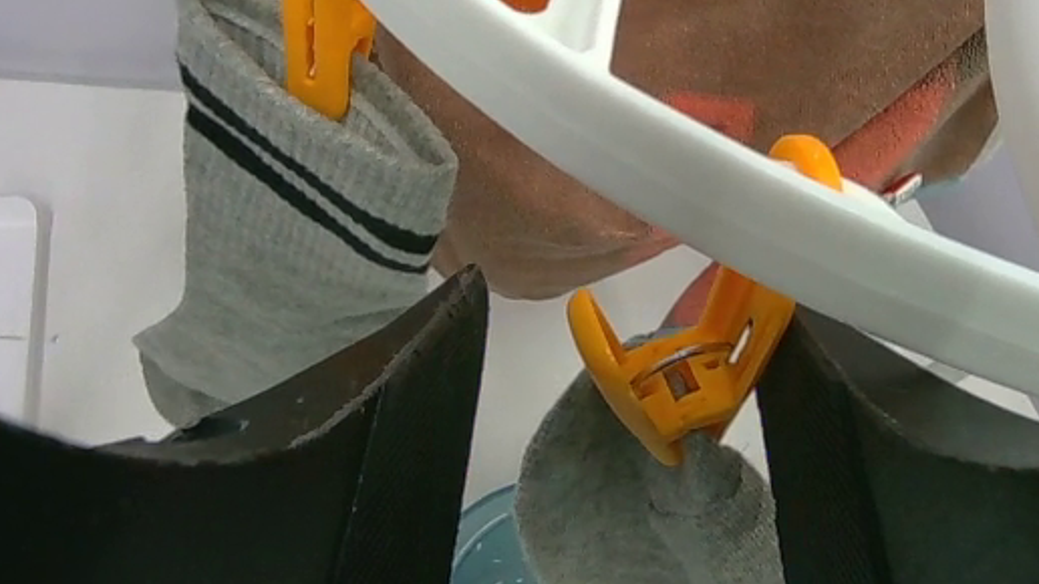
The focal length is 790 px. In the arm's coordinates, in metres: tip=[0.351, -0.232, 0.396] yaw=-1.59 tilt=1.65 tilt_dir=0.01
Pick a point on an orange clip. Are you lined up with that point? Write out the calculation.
Orange clip: at (681, 371)
Where the gripper would land if lowered vertically: below the image
Error right in the image ~ 0.008 m
Error up in the image ~ -0.023 m (as if seen from straight overhead; perspective puts the point's pixel above the landing spot)
Image right, in the arm's axes = (cos(yaw), sin(yaw)) = (cos(-1.59), sin(-1.59)) = (-0.019, -1.000)
Image up, in the arm's axes = (-sin(yaw), cos(yaw)) = (1.000, -0.019)
Move = error right * image right + error up * image up = 0.008 * (-0.019, -1.000) + (-0.023) * (1.000, -0.019) = (-0.023, -0.008) m
Goal = tip + move = (0.351, -0.232) + (-0.023, -0.008) = (0.328, -0.240) m
Length of the move = sqrt((-0.023)**2 + (-0.008)**2) = 0.024 m
Lined up (within 0.02 m)? 0.024 >= 0.02, so no
